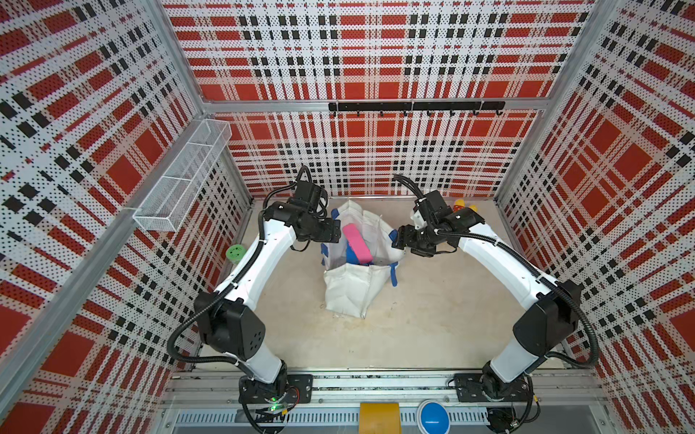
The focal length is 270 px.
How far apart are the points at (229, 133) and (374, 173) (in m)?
0.587
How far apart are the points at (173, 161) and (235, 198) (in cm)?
45.3
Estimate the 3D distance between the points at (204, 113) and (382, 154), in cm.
66.0
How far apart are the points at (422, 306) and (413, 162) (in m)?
0.601
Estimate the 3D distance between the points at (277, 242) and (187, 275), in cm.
53.8
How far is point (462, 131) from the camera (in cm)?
102.0
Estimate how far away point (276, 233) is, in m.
0.528
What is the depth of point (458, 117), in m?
0.972
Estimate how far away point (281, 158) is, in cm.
111.1
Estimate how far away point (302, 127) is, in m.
1.003
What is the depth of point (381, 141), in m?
1.061
